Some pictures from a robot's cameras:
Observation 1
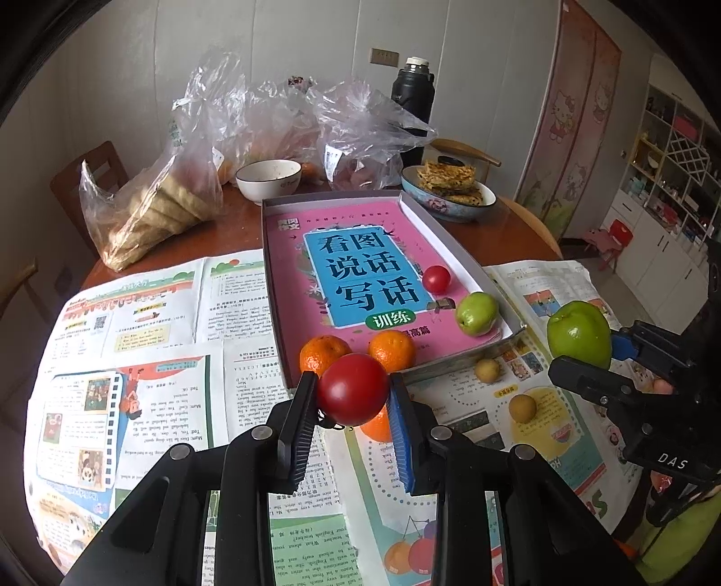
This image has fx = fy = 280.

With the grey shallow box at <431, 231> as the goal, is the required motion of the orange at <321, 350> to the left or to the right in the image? right
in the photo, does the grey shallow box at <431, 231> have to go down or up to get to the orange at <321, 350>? down
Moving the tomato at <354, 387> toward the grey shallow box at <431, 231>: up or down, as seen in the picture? up
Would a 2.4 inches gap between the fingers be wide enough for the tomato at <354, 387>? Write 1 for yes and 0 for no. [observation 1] 1
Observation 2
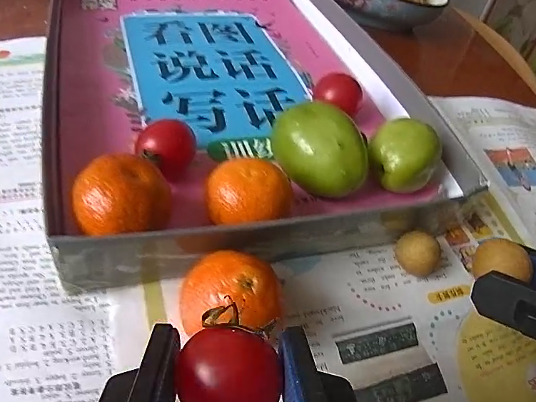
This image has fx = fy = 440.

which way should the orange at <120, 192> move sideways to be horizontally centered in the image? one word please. right
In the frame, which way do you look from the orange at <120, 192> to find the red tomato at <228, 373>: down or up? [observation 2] down
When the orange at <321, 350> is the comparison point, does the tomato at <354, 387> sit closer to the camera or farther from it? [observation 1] closer
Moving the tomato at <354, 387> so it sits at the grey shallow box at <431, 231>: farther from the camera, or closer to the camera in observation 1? farther
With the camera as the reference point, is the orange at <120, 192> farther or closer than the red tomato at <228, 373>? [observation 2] farther
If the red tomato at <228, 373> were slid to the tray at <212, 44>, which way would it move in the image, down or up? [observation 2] up
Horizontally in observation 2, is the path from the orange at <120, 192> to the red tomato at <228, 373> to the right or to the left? right
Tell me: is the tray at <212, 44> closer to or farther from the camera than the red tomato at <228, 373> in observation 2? farther
